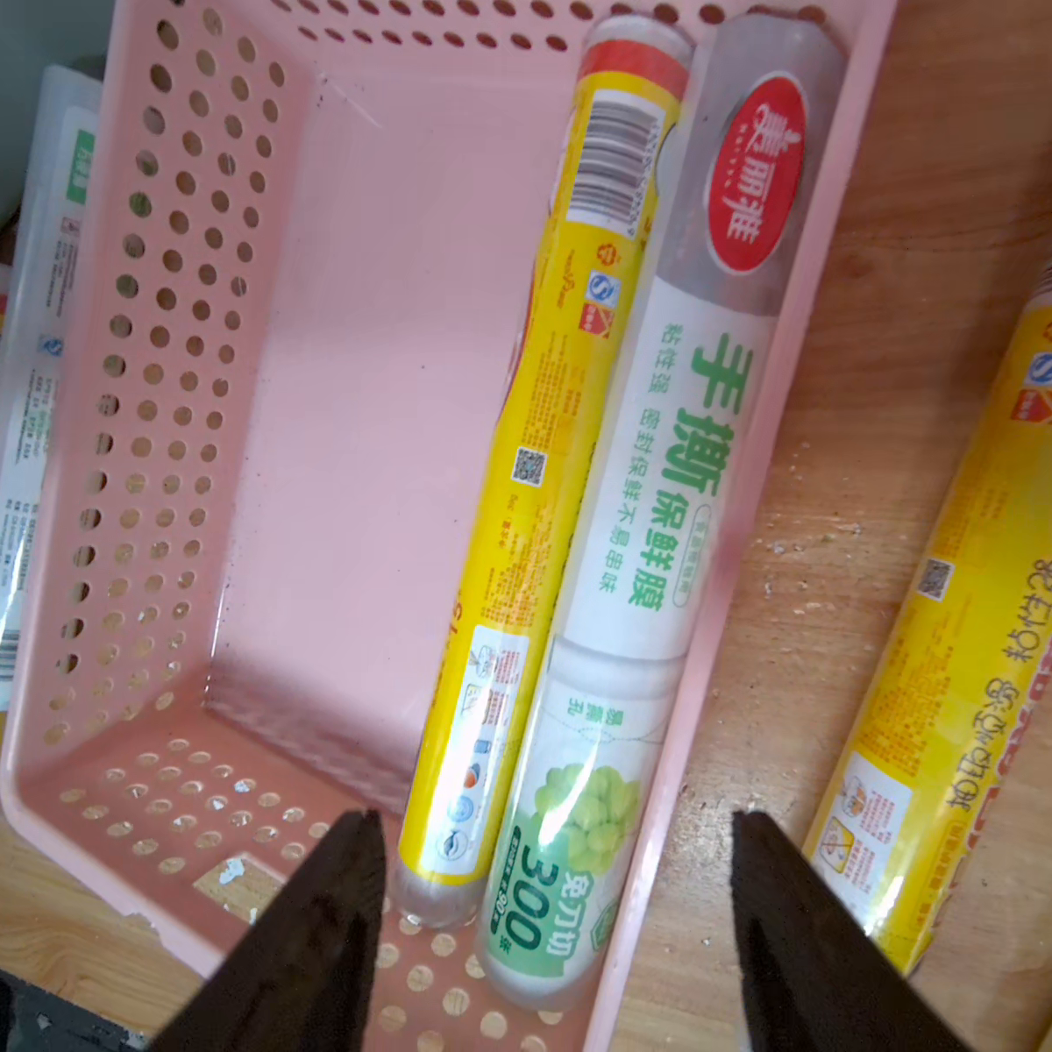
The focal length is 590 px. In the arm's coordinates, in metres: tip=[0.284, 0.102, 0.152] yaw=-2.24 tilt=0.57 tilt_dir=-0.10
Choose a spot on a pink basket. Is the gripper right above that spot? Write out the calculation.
Pink basket: pixel (325, 155)
Where the gripper would land: (674, 688)
Offset right in the image: about -0.171 m
Offset up in the image: about 0.210 m
Image right, in the arm's axes = (cos(yaw), sin(yaw)) = (cos(-2.24), sin(-2.24)) = (-0.620, -0.784)
Image up, in the arm's axes = (-sin(yaw), cos(yaw)) = (0.784, -0.620)
Move = offset right * image right + offset up * image up = -0.171 * (-0.620, -0.784) + 0.210 * (0.784, -0.620) = (0.271, 0.004) m
Target = tip + move = (0.284, 0.102) + (0.271, 0.004) = (0.555, 0.106) m
Distance to move = sqrt(0.271^2 + 0.004^2) = 0.271 m
Lined up (within 0.02 m)? 0.271 >= 0.02, so no
